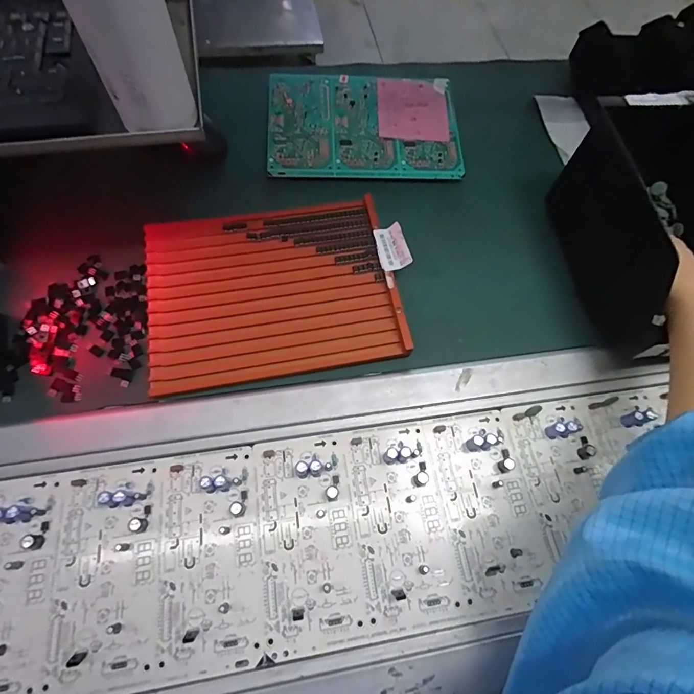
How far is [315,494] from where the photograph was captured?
1.121 feet

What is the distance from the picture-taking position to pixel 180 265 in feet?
1.332

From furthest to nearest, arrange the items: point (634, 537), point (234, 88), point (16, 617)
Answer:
1. point (234, 88)
2. point (16, 617)
3. point (634, 537)

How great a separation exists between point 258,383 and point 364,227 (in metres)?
0.193

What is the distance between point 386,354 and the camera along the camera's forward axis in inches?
15.37

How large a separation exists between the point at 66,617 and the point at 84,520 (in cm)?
6.4

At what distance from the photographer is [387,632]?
0.304 m

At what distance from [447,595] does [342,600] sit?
0.081 meters

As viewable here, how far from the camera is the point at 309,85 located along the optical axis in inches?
19.27

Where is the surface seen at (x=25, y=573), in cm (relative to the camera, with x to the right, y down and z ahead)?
(-23.8, 16.8, 30.3)

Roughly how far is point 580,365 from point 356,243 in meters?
0.250

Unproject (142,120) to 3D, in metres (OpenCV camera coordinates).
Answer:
(-0.134, -0.148, 0.268)

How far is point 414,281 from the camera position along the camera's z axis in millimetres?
424

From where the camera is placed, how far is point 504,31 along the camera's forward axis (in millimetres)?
1691

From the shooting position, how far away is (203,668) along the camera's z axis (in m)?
0.287

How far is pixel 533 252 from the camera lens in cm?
44.6

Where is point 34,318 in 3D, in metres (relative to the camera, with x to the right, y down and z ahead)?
(-0.284, -0.026, 0.372)

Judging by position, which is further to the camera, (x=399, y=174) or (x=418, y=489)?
(x=399, y=174)

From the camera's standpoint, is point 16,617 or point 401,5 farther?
point 401,5

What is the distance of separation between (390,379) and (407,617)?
0.188 m

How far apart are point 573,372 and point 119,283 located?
1.467 feet

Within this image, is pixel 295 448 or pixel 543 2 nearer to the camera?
pixel 295 448

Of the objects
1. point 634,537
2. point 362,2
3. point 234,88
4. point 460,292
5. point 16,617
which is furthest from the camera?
point 362,2
